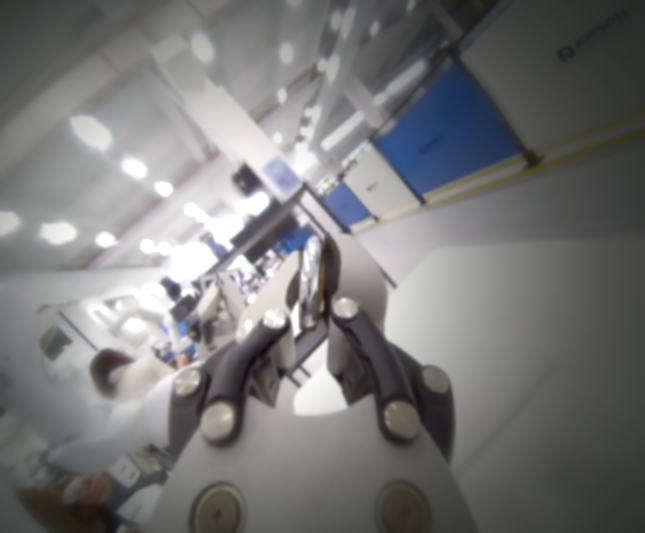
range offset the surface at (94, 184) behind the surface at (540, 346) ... 12 ft
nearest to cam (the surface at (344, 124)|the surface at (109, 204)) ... the surface at (109, 204)
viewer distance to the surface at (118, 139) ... 12 ft
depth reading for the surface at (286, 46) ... 13 ft
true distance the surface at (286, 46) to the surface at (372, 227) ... 11 ft
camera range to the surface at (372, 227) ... 15 ft
